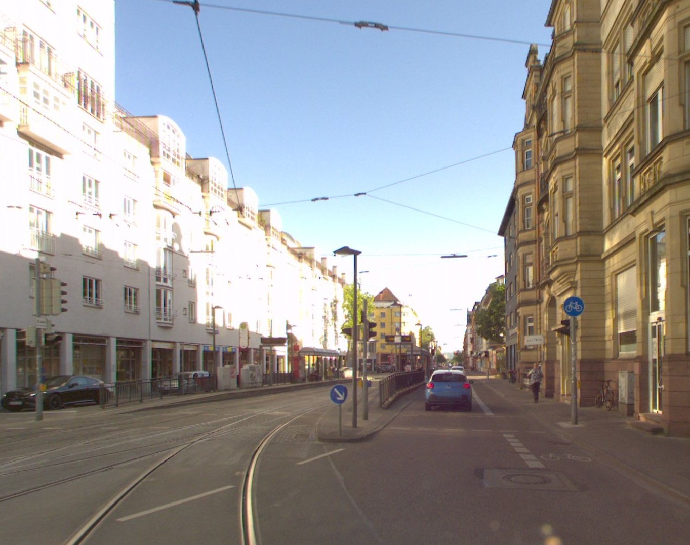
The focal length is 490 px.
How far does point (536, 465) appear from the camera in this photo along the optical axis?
6.28 m

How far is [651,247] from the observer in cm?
1126

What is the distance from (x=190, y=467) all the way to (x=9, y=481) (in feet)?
6.45

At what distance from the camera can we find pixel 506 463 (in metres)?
6.48

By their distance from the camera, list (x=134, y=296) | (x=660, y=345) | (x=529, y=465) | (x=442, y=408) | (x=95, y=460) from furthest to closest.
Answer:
(x=134, y=296) → (x=442, y=408) → (x=660, y=345) → (x=95, y=460) → (x=529, y=465)

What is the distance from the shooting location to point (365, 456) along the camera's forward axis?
7158 millimetres

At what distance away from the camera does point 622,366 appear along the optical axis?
1363 cm

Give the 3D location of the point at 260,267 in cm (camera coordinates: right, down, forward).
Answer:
(-823, -14, 5437)

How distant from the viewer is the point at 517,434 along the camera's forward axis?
987 centimetres

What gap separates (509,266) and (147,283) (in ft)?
100.0

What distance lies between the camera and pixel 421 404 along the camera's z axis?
19325mm

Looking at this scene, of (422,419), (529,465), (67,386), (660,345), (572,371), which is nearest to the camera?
(529,465)

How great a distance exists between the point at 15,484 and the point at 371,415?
29.8ft

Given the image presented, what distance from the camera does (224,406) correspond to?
810 inches

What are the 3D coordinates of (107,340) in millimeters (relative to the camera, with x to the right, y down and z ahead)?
(-13368, 4165, 31284)

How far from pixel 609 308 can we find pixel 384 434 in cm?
1116

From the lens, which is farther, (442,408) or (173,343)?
(173,343)

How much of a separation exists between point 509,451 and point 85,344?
32476mm

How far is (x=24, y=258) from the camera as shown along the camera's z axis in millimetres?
26545

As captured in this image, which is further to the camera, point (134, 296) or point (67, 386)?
point (134, 296)

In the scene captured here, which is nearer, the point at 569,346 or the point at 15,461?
the point at 15,461

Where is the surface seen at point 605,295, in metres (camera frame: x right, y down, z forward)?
(9.60, 0.73, 16.83)

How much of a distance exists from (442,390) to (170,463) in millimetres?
10754
